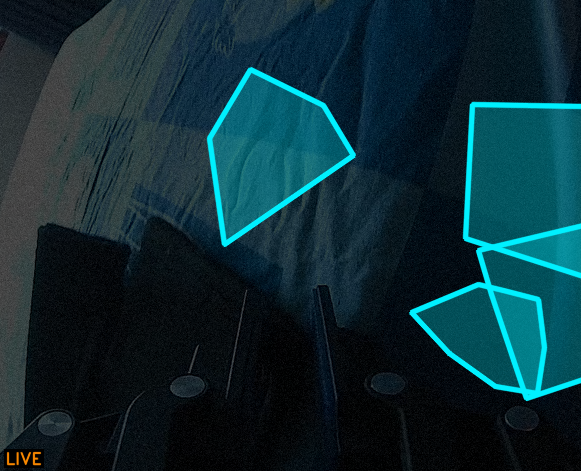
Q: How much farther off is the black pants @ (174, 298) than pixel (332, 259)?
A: Approximately 5.1 cm.
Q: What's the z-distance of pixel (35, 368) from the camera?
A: Approximately 24.2 cm.
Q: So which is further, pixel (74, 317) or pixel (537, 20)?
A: Pixel (74, 317).
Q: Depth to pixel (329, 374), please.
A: Approximately 9.1 cm.
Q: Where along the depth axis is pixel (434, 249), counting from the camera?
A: Approximately 11.9 cm.
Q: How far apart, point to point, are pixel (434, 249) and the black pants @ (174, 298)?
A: Approximately 12.5 cm.
